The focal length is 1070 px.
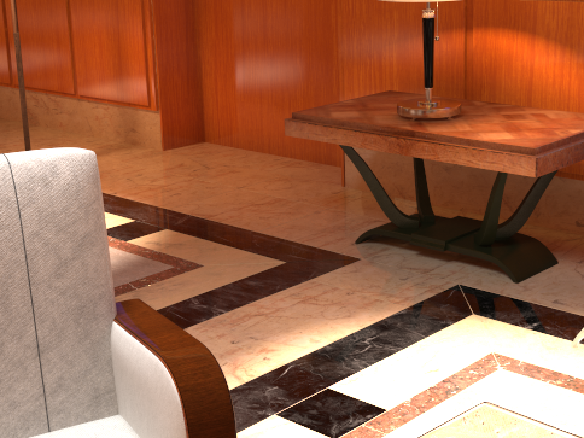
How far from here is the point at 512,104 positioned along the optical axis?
4847mm

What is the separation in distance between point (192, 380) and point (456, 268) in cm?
246

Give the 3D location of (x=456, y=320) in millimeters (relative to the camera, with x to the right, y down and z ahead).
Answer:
(598, 367, 3888)

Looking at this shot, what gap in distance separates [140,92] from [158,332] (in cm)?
458

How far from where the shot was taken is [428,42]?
14.3ft

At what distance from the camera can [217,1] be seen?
6.60 m

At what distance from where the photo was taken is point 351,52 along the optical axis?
17.9 feet

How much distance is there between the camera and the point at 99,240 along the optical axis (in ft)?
7.93

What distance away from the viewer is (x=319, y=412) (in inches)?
127

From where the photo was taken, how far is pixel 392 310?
4003 mm

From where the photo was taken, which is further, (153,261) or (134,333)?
(153,261)

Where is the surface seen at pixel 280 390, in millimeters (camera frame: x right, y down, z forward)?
(-36, 539, 3387)

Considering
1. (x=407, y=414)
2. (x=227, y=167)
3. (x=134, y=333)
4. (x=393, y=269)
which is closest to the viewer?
(x=134, y=333)

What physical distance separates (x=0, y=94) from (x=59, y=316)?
600cm

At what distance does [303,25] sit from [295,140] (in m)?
0.70

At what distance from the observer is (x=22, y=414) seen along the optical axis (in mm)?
2346

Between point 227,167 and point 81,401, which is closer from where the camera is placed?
point 81,401

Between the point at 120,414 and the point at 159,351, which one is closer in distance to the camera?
the point at 159,351

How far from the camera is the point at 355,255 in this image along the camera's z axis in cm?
464

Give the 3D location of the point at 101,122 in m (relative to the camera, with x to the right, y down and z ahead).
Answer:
(-1.28, -0.65, 7.19)

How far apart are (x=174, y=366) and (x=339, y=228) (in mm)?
2919

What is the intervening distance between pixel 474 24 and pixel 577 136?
3.49 feet

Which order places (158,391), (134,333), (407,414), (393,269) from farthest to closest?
(393,269) > (407,414) > (134,333) > (158,391)
